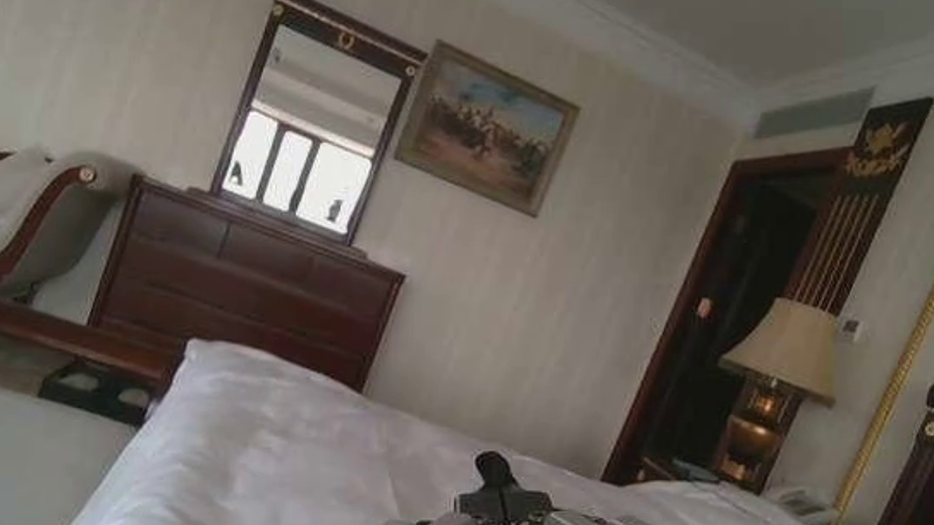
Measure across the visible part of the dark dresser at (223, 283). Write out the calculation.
Actual size ~ 114.7 cm
Endpoints: (114, 248), (382, 334)
Size in the image = sqrt((382 - 114)**2 + (334 - 248)**2) = 281 px
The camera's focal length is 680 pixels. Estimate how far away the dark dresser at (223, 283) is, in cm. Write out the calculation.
Depth = focal length * actual size / size in the image = 680 * 114.7 / 281 = 277.6 cm
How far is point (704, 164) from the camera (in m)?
3.758
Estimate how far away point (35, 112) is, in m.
2.987
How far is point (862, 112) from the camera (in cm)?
296.6
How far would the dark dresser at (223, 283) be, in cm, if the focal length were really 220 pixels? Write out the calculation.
Depth = focal length * actual size / size in the image = 220 * 114.7 / 281 = 89.8 cm
